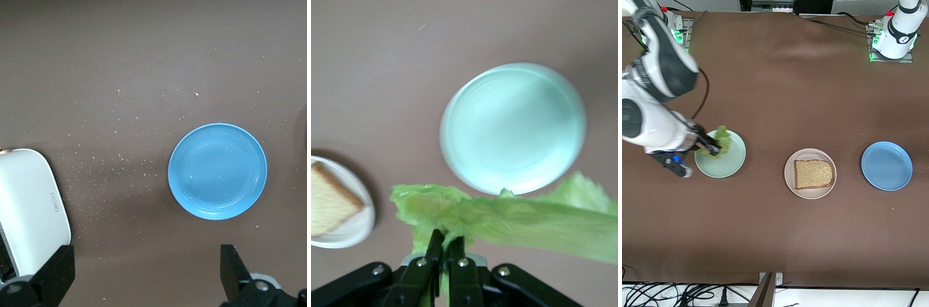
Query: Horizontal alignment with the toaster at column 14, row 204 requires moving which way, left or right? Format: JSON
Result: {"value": "left"}
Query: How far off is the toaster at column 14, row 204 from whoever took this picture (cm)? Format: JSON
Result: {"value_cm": 36.6}
